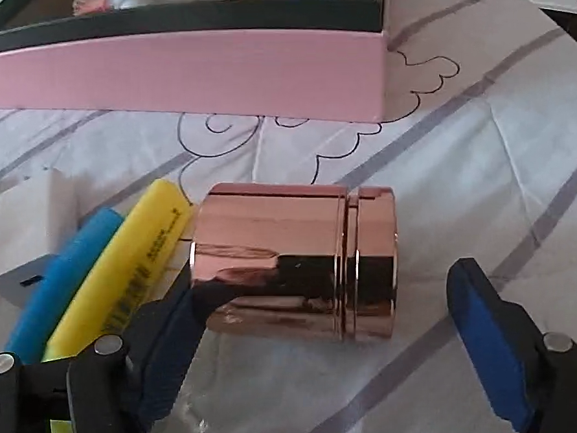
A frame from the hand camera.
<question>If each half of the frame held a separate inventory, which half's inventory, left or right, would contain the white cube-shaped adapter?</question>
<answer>Left.</answer>
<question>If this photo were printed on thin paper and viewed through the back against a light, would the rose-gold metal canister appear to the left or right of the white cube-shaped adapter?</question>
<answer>Left.</answer>
